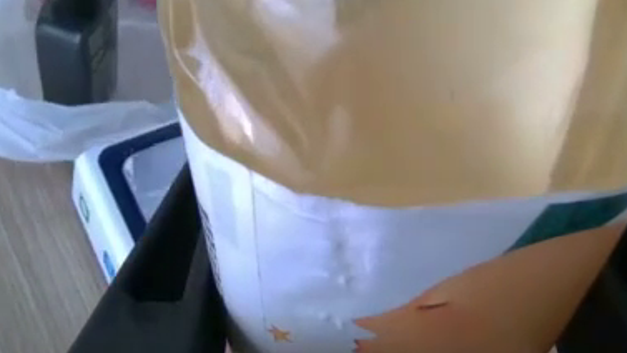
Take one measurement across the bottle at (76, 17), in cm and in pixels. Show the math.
True span ≈ 5.3 cm
Edge pixels: (39, 17), (117, 17)
Span in the image = 117 − 39 = 78 px
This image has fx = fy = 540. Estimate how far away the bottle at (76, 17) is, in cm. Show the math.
Depth = focal length × true span / span in the image = 540 × 5.3 / 78 = 36.7 cm
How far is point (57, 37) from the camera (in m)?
0.36
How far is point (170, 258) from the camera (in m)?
0.09
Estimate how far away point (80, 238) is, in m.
0.36
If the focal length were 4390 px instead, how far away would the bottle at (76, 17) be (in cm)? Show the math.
Depth = focal length × true span / span in the image = 4390 × 5.3 / 78 = 298.3 cm
